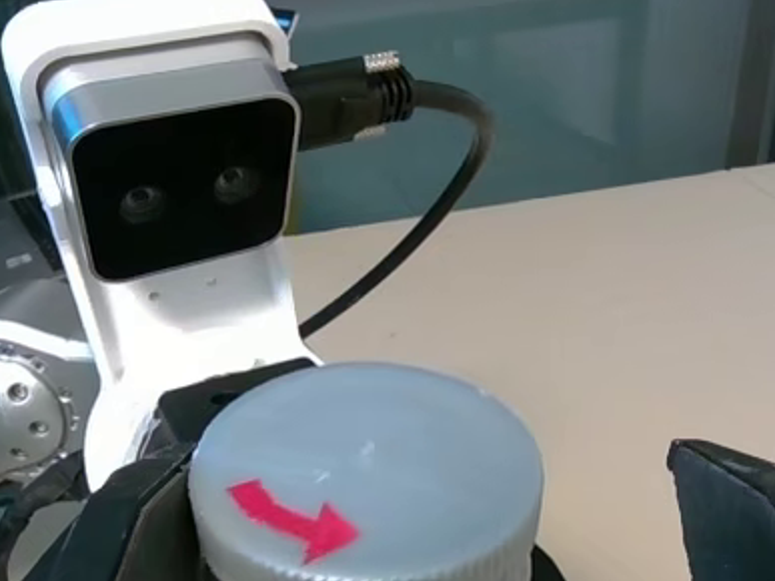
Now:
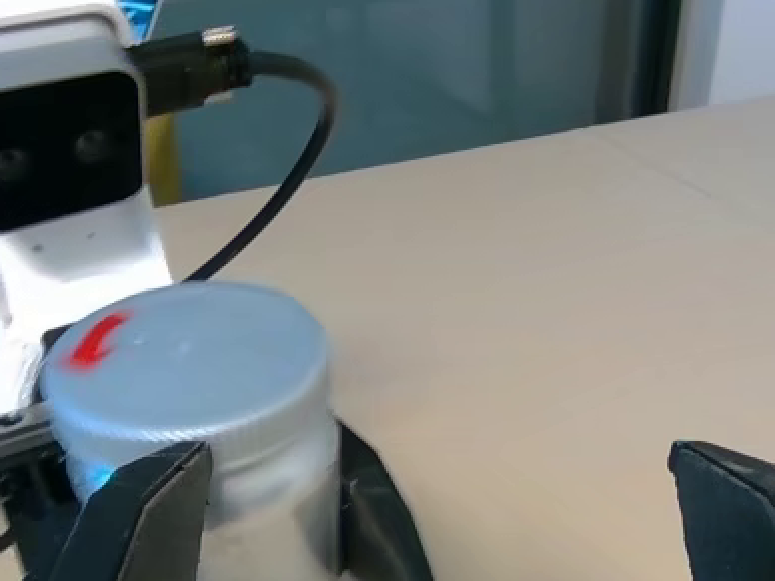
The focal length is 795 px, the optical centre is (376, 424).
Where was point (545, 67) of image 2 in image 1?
[678, 102]
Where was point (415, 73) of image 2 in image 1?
[540, 106]
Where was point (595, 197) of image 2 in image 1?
[739, 247]
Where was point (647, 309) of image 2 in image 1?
out of view
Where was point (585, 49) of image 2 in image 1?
[722, 84]
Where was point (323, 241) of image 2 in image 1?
[441, 281]
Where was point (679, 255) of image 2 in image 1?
out of view
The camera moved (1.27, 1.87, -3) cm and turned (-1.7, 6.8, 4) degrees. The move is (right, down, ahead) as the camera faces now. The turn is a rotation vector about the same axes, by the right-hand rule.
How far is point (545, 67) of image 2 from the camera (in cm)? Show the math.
In image 1: (678, 102)
Lens distortion: small
Corrected for the turn = (678, 102) rotated by (1.7, -6.8, -4) degrees = (554, 69)
Shift in x = 554 - 545 = 9 px, too small to triangulate
Depth ≈ 148.3 cm
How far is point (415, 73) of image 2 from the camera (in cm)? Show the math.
In image 1: (540, 106)
Lens distortion: small
Corrected for the turn = (540, 106) rotated by (1.7, -6.8, -4) degrees = (422, 76)
Shift in x = 422 - 415 = 7 px, too small to triangulate
Depth ≈ 141.5 cm
